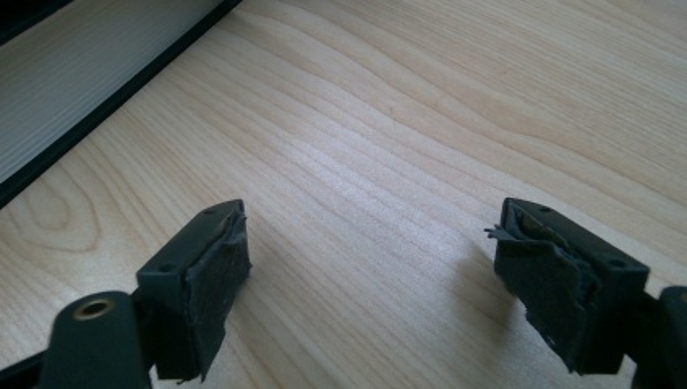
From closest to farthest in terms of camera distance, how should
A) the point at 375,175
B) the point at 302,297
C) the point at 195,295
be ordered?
the point at 195,295, the point at 302,297, the point at 375,175

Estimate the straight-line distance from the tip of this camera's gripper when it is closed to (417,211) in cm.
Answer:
1.5

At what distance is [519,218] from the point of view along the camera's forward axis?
0.270 feet

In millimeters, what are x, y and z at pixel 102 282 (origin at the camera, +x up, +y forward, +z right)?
(-26, 101, -69)

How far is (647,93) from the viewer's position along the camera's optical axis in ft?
0.462

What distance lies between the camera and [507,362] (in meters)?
0.092

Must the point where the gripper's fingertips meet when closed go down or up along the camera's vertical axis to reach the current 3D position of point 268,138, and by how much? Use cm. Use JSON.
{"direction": "up", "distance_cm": 2.7}

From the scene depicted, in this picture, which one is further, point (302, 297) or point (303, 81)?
point (303, 81)

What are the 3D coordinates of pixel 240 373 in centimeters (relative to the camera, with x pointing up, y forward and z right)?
(-4.6, 9.0, -2.6)

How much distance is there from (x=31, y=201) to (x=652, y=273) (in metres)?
0.195

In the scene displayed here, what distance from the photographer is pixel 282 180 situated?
0.119 meters

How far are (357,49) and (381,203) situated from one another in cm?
7.6

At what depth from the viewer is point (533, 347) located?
0.094m

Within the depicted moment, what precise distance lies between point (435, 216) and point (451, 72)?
0.224ft

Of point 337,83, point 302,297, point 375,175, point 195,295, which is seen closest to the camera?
point 195,295

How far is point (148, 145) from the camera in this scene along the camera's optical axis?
0.126m

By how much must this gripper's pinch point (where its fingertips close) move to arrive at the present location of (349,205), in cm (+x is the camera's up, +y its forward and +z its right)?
(0.3, 0.2, -0.7)

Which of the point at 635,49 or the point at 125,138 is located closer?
the point at 125,138

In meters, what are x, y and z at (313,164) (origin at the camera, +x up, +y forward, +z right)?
(0.010, 0.122, -0.010)

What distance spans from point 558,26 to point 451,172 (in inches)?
4.01

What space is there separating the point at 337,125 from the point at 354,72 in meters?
0.030

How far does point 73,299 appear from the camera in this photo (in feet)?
0.323

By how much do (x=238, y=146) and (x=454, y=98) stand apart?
8.5cm

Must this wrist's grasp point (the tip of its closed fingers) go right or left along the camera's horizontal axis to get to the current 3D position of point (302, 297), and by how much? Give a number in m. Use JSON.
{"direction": "left", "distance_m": 0.020}

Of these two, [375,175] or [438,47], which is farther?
[438,47]

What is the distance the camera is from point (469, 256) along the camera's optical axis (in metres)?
0.106

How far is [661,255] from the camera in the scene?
0.353 ft
